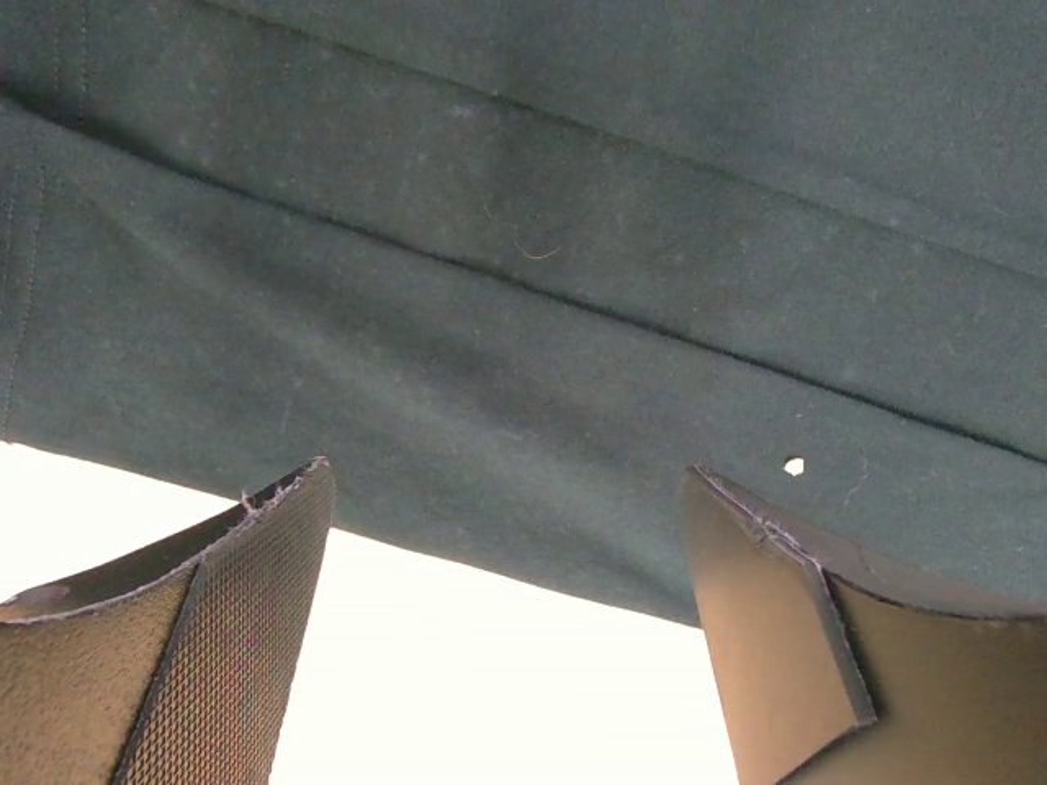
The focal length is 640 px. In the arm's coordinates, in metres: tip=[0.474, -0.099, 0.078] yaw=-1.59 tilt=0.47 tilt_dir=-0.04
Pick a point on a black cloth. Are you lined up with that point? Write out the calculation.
Black cloth: at (521, 260)
Going straight down, the gripper lands at: (510, 377)
Gap right in the image: about 0.003 m
Gap up in the image: about 0.038 m
Image right, in the arm's axes = (cos(yaw), sin(yaw)) = (cos(-1.59), sin(-1.59)) = (-0.019, -1.000)
Image up, in the arm's axes = (-sin(yaw), cos(yaw)) = (1.000, -0.019)
Move = gap right * image right + gap up * image up = 0.003 * (-0.019, -1.000) + 0.038 * (1.000, -0.019) = (0.038, -0.004) m
New position = tip + move = (0.474, -0.099) + (0.038, -0.004) = (0.512, -0.103) m
Distance to move = sqrt(0.038^2 + (-0.004)^2) = 0.038 m
Lined up (within 0.02 m)? 0.038 >= 0.02, so no
